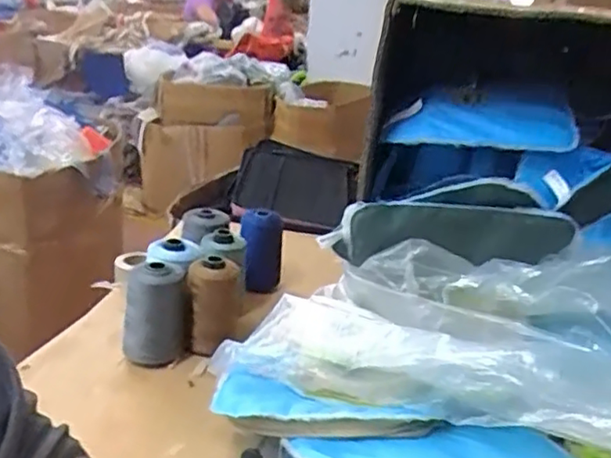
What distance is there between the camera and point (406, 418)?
1.773 ft

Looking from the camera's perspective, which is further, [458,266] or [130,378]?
[130,378]

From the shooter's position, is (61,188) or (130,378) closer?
(130,378)

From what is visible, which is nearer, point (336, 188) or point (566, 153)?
point (566, 153)

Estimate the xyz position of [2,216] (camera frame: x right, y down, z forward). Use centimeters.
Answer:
(-75.2, -3.0, 159.9)

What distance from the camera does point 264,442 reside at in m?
0.60

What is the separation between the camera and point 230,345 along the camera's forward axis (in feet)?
2.07

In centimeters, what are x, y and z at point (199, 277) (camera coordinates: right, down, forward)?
(-12.3, 5.7, 74.1)

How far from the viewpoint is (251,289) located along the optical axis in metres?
0.97

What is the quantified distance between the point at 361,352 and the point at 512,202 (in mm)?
208

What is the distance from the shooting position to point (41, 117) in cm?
159.6

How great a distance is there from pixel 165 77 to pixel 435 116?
7.301 feet

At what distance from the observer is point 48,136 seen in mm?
1581

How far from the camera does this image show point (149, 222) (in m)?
2.89

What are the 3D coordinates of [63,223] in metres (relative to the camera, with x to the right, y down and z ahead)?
(-0.626, -0.015, 1.659)

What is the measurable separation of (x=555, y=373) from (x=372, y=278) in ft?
0.69

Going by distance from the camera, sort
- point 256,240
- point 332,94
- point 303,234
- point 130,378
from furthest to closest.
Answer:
point 332,94 → point 303,234 → point 256,240 → point 130,378

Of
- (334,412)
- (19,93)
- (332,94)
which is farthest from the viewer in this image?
(332,94)

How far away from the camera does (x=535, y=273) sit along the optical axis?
0.56 metres

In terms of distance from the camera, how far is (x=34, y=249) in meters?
1.62

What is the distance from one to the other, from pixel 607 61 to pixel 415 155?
0.23 m

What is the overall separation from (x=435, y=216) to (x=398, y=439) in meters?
0.21

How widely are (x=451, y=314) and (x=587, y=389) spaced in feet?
0.41
